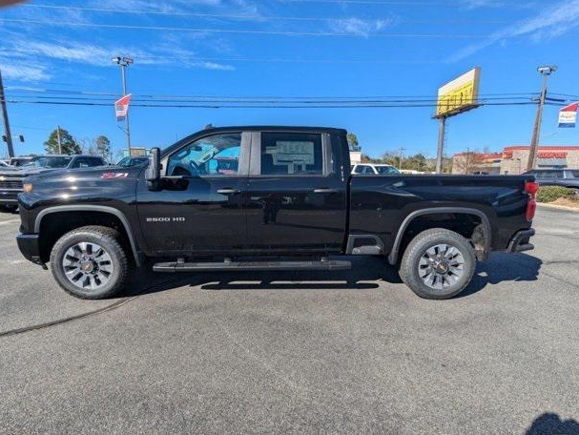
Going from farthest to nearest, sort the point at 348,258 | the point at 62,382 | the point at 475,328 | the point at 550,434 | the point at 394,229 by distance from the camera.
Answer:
the point at 348,258
the point at 394,229
the point at 475,328
the point at 62,382
the point at 550,434

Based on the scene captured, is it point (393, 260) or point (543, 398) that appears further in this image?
point (393, 260)

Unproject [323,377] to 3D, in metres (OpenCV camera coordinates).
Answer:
(0.26, 1.21, 2.51)

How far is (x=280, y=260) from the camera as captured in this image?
3975 millimetres

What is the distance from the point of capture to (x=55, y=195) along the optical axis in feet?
12.0

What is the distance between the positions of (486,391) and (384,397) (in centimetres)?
75

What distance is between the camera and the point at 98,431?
1.97m

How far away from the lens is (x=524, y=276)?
4.91 meters

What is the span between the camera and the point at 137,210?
368cm

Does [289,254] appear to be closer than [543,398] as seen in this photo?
No

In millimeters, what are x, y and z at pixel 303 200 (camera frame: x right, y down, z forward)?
(161, -192, 3762)

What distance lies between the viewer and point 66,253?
3.72 metres

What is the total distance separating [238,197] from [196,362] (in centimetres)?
174

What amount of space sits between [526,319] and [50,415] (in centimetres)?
426

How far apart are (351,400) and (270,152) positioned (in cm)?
266

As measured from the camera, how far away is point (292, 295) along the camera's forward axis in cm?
403

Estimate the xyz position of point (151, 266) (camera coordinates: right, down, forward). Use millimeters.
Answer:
(-2108, 746, 4990)

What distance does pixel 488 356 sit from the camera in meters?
2.81

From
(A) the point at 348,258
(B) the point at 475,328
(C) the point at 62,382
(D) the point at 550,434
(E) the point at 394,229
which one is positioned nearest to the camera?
(D) the point at 550,434

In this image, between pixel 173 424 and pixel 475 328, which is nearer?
pixel 173 424

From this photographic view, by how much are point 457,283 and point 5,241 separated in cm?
816

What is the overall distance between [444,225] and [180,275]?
370 cm

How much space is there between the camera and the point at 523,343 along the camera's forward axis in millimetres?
3021
